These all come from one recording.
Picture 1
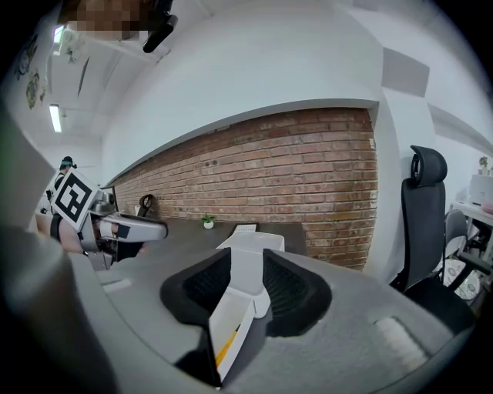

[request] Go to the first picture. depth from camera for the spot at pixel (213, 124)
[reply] Looks like 63.7 cm.
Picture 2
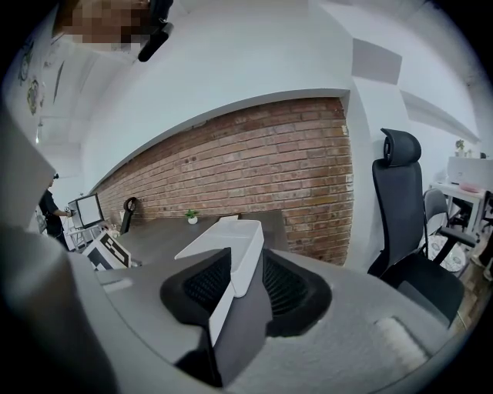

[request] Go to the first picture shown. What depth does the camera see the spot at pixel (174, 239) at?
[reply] About 59.1 cm.
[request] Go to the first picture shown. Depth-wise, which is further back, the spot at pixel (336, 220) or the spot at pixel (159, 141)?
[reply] Probably the spot at pixel (159, 141).
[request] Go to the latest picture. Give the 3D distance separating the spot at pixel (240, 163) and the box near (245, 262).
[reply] They're about 59.0 cm apart.
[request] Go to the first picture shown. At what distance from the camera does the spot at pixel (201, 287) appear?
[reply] Depth: 6.5 cm.
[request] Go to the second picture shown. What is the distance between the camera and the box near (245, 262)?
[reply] Roughly 25.2 cm.
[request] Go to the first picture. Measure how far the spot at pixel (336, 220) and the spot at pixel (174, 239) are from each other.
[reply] I get 96.5 cm.
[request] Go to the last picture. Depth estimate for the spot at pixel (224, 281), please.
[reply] That's 9.3 cm.
